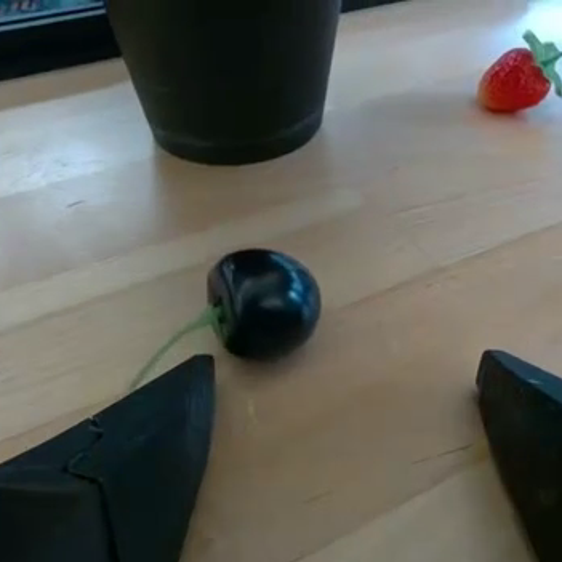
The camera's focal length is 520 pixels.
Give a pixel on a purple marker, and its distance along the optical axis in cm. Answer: Can't see any purple marker.
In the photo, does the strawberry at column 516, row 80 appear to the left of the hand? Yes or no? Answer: No.
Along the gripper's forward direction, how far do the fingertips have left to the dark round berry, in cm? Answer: 0.7 centimetres.
